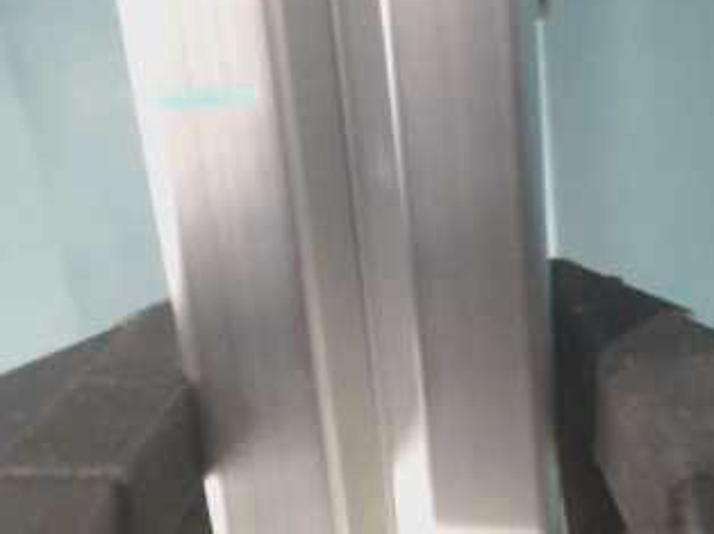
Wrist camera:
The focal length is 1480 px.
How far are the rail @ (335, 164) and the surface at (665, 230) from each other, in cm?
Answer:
Best guess: 32.2 centimeters.
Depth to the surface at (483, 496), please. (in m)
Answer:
It's about 0.129 meters away.
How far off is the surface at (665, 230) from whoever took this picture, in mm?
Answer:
Roughly 428 millimeters.
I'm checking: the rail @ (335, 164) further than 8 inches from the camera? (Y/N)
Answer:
N
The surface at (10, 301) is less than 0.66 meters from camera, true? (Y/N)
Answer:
Y
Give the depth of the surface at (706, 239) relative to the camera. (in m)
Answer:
Its depth is about 0.428 meters.
